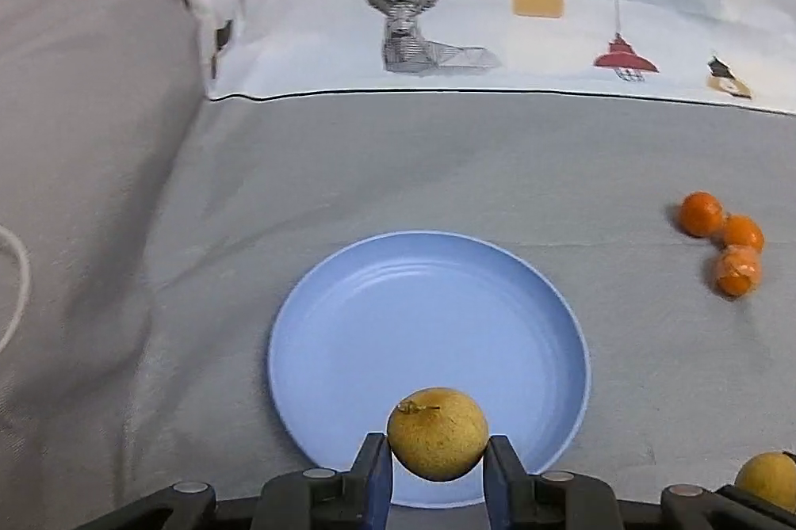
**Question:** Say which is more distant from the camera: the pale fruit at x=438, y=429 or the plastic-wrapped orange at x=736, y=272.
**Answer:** The plastic-wrapped orange is the more distant one.

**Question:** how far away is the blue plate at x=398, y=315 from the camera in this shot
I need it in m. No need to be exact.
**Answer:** 0.40m from the camera.

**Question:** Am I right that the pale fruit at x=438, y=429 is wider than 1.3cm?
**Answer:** Yes.

